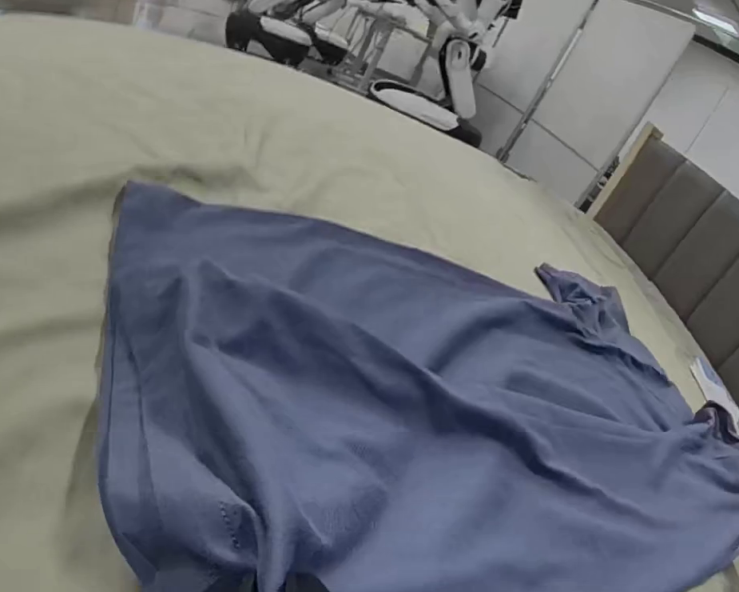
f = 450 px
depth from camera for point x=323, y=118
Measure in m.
0.683 m.

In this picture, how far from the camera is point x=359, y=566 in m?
0.129 m.

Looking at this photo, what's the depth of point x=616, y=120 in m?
2.657 m.

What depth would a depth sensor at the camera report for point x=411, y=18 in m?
3.484 m.

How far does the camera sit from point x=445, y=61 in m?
2.568 m.

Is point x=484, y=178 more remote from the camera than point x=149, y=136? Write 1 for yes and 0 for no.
1

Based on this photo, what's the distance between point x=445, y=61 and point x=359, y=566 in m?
2.913 m.

